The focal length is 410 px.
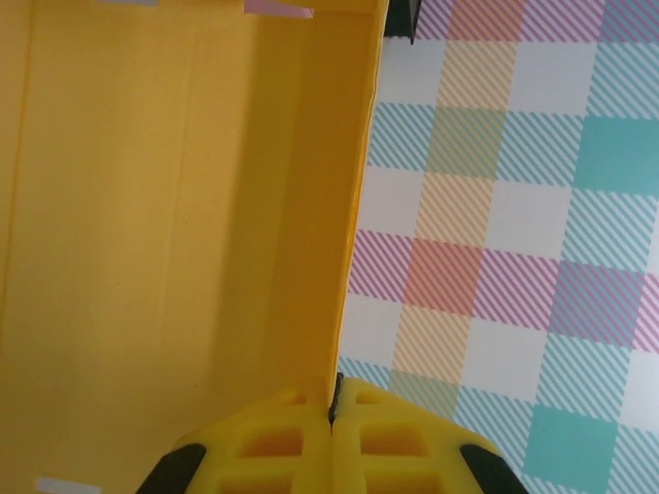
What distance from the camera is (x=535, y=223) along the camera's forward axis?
1.605 ft

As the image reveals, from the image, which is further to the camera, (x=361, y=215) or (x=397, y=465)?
(x=361, y=215)

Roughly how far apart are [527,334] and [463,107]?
29.6cm

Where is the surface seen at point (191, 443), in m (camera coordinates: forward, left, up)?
(0.064, 0.021, -0.031)

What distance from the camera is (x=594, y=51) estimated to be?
18.73 inches

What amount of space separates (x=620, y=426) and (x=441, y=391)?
19.9 cm

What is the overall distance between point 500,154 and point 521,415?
32.2cm

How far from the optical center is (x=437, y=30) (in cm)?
52.9

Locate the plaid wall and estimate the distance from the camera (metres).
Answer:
(515, 206), 0.496 metres

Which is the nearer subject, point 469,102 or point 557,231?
point 557,231

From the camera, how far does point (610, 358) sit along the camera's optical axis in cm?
46.3

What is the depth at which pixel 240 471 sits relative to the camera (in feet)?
0.191

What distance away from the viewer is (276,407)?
0.246ft

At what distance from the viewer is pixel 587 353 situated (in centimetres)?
47.0

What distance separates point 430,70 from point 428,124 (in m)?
0.071

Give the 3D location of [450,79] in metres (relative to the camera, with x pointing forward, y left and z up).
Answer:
(0.522, -0.163, 0.219)

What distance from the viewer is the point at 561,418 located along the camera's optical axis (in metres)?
0.477
